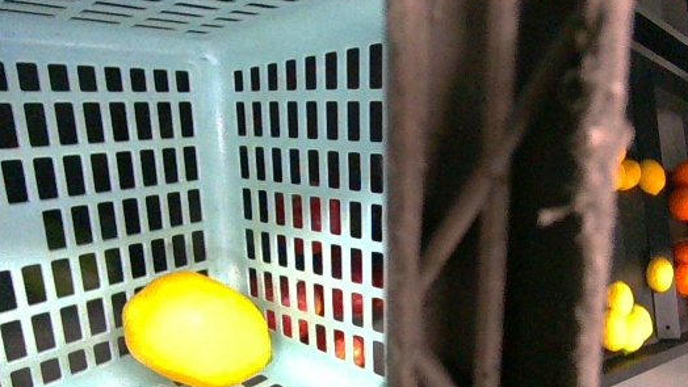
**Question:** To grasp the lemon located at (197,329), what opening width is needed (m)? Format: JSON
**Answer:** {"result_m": 0.060}

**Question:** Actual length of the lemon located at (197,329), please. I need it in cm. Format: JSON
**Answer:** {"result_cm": 8.4}

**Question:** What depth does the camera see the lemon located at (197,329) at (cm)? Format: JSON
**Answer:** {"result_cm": 29.0}

